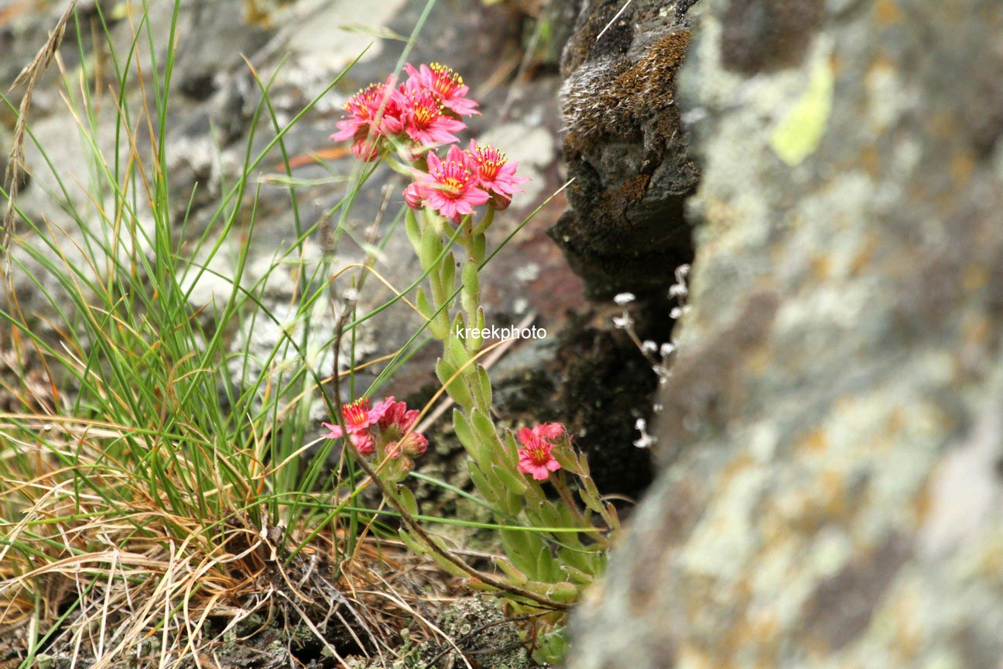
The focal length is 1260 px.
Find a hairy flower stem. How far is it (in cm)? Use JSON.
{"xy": [495, 447], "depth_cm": 29.8}
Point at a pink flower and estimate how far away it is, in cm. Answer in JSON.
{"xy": [372, 118], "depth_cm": 29.4}
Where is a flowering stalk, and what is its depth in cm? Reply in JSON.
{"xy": [468, 384], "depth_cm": 31.8}
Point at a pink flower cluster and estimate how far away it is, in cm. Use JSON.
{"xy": [419, 138], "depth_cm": 29.7}
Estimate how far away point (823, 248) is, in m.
0.20
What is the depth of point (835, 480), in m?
0.19
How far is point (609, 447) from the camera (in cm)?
38.8
